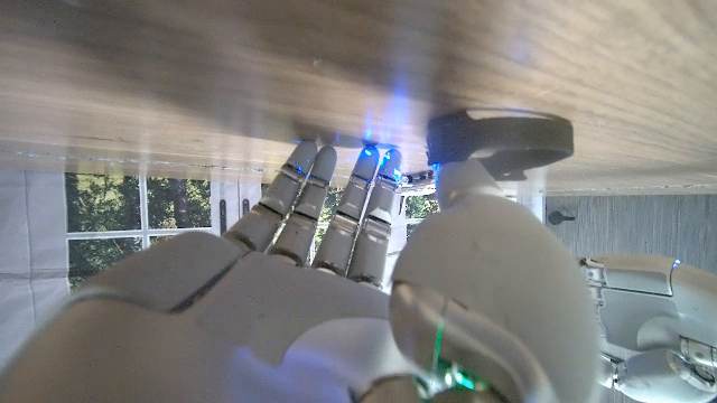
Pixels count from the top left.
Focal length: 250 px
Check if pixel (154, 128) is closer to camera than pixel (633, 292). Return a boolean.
true
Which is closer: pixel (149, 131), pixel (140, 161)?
pixel (149, 131)
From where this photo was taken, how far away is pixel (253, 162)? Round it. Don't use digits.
twenty-five centimetres
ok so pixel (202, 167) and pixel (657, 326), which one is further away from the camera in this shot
pixel (202, 167)
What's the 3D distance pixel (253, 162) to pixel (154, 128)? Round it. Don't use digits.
twelve centimetres
